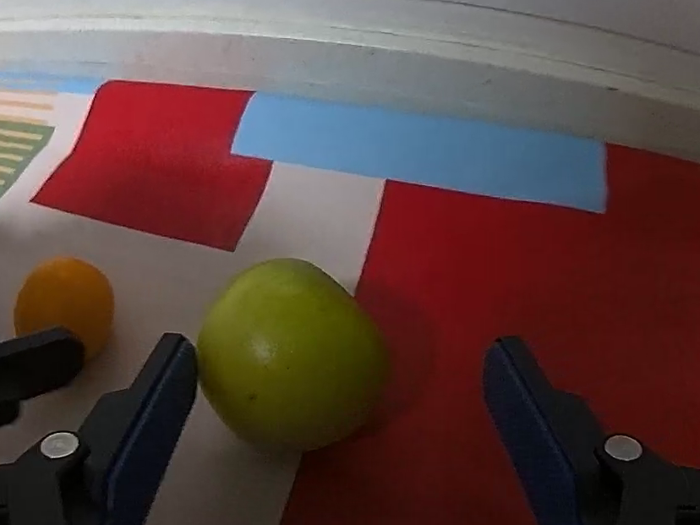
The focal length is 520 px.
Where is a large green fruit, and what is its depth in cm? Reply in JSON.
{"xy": [290, 352], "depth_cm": 10.9}
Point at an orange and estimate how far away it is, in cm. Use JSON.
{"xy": [65, 292], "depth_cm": 13.9}
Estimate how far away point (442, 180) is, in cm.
20.4
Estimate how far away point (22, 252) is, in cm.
18.4
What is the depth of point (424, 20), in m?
0.216
